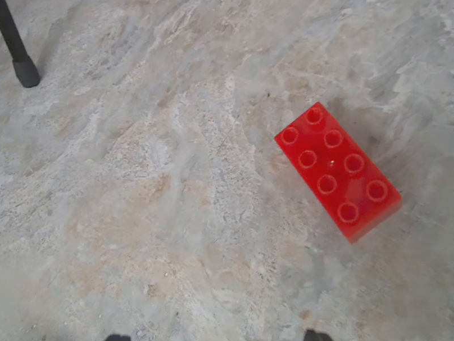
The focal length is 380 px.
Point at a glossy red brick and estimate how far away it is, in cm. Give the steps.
Pixel: (337, 171)
Endpoints: (312, 191), (363, 151)
Apparent size = sqrt((363 - 312)^2 + (191 - 151)^2) = 65 px
Real size: about 3.1 cm
Distance = focal length * real size / apparent size = 380 * 3.1 / 65 = 18.1 cm
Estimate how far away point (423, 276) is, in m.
0.18
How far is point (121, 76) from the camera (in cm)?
31.3
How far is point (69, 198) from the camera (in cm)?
29.1
